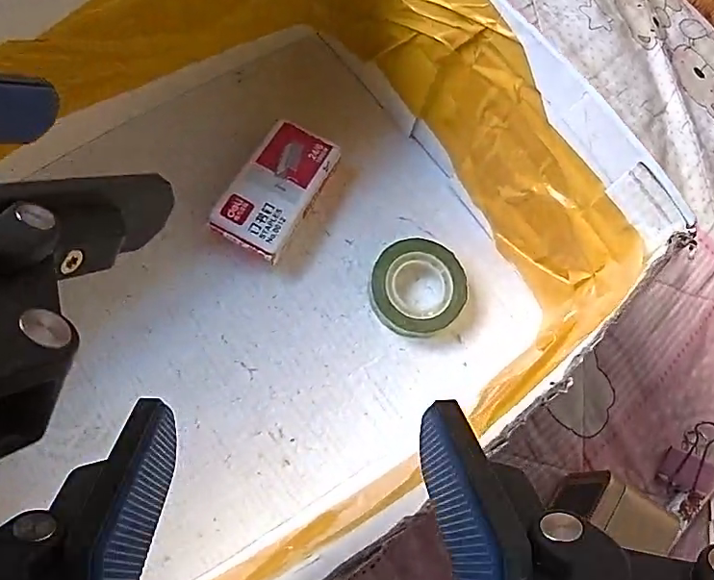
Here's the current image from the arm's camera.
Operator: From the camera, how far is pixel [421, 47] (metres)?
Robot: 0.271m
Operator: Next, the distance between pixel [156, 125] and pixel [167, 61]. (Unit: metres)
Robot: 0.036m
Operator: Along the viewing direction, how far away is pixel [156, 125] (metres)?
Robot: 0.290m
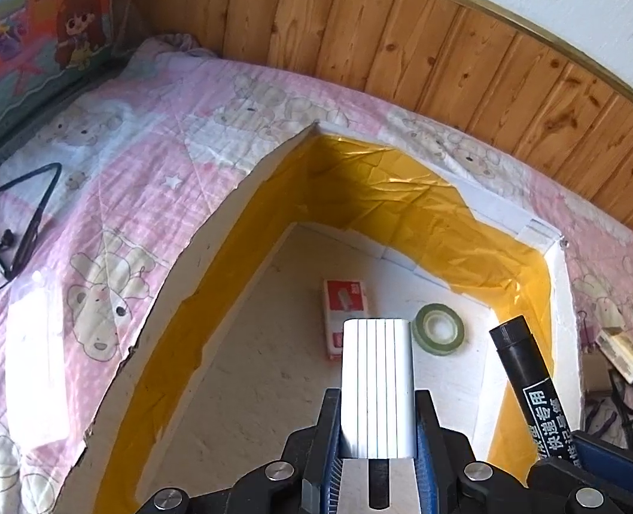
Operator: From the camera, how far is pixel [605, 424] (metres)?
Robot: 0.259m
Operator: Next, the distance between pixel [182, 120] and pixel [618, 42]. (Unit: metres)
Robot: 0.634m
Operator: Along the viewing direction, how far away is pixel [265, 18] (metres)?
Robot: 0.521m
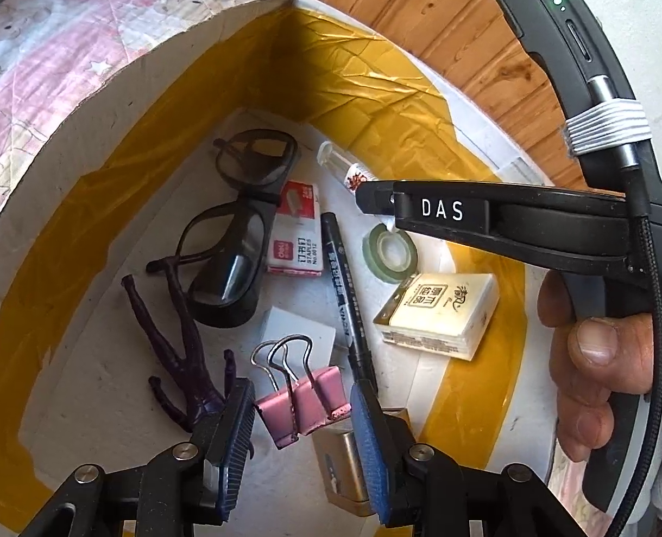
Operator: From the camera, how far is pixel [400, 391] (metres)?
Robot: 0.228m
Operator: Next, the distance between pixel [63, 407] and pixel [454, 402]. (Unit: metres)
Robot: 0.232m
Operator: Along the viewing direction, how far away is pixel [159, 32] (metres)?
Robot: 0.247m
